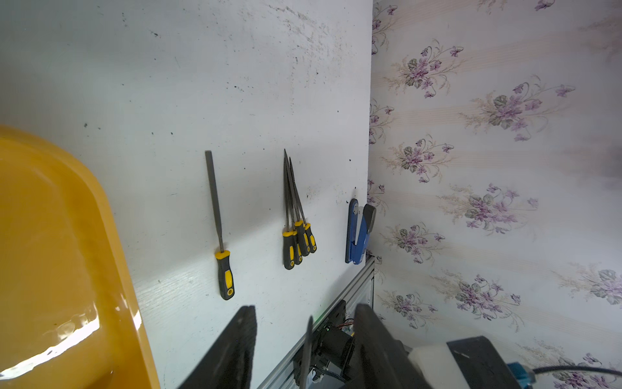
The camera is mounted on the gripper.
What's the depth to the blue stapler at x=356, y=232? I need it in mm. 565
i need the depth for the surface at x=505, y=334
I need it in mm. 572
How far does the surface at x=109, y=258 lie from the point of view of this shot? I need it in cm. 15.1
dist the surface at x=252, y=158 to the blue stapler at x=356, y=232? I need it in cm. 36.2
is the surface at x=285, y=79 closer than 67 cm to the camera yes
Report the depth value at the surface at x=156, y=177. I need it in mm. 215
